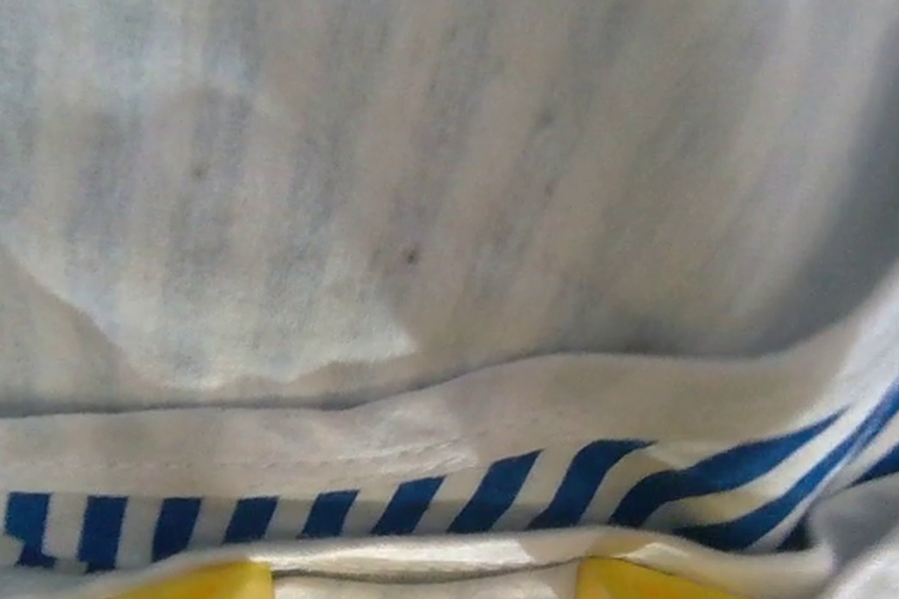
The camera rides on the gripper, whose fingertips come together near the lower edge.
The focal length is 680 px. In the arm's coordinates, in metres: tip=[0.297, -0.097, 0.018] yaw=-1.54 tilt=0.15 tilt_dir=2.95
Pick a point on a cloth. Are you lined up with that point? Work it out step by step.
Cloth: pixel (270, 241)
Spot straight below the gripper: (422, 594)
Error right in the image ≈ -0.015 m
Error up in the image ≈ 0.052 m
Image right, in the arm's axes = (cos(yaw), sin(yaw)) = (cos(-1.54), sin(-1.54)) = (0.031, -1.000)
Image up, in the arm's axes = (-sin(yaw), cos(yaw)) = (1.000, 0.031)
Move = error right × image right + error up × image up = -0.015 × (0.031, -1.000) + 0.052 × (1.000, 0.031) = (0.052, 0.017) m
Goal = tip + move = (0.297, -0.097) + (0.052, 0.017) = (0.349, -0.080) m
Distance to move = √(0.052² + 0.017²) = 0.055 m
Lined up (within 0.02 m)? 0.055 ≥ 0.02, so no
